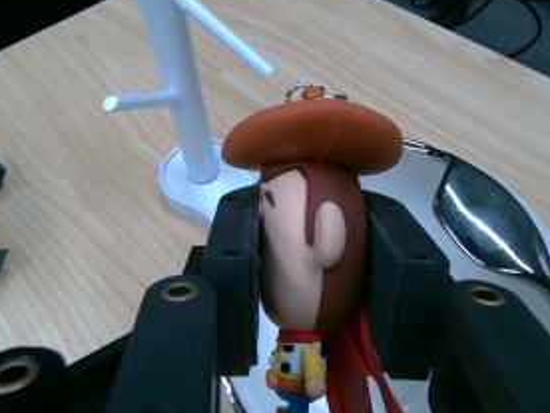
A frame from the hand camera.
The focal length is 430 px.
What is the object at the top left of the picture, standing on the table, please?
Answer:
A white stand with pegs
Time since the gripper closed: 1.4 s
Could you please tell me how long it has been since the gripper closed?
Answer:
1.4 s
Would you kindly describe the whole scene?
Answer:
A black gripper is holding a cowboy figurine with a brown hat by its head, above a light wood-grain table. A white stand with pegs is behind it on the left, and a shiny silver object lies on a pale surface to the right.
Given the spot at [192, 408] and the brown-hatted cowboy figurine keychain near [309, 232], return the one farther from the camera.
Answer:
The brown-hatted cowboy figurine keychain near [309, 232]
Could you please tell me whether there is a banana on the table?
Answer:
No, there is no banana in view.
